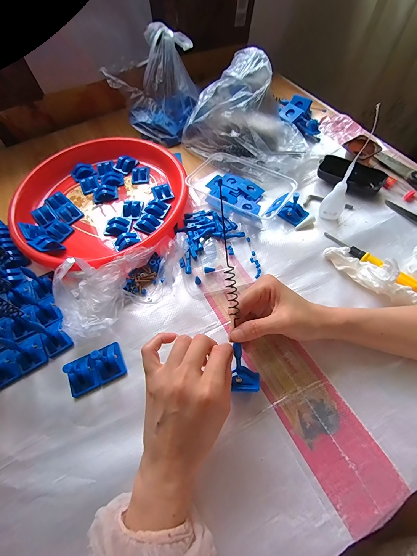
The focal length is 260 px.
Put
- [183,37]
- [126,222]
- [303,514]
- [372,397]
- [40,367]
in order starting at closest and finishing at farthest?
[303,514], [372,397], [40,367], [126,222], [183,37]

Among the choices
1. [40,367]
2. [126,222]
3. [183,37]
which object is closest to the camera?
[40,367]

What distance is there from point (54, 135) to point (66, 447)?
0.653 meters

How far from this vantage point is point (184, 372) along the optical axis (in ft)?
0.752

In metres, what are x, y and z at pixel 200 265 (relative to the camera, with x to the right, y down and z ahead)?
(-0.013, -0.019, 0.400)

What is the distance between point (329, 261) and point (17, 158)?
686mm

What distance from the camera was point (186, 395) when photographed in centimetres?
21.9

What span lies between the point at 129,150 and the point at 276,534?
2.007 ft

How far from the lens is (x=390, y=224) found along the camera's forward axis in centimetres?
41.8

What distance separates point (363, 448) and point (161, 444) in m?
0.214

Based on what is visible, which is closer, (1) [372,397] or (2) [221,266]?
(1) [372,397]

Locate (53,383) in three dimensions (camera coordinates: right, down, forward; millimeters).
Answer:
(-195, 132, 321)

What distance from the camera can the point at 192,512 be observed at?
0.798 feet

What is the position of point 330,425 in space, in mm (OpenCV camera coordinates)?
(134, 162, 282)

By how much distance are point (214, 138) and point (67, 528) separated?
57.5 centimetres

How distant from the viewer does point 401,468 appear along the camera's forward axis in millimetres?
262

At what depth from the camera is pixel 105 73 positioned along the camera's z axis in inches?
20.25

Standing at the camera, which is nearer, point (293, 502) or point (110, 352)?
point (293, 502)

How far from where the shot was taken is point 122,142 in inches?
19.94

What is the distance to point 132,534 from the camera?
19.9cm

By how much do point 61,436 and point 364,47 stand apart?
50.56 inches

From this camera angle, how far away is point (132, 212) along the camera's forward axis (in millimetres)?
447

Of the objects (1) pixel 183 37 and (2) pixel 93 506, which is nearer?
(2) pixel 93 506
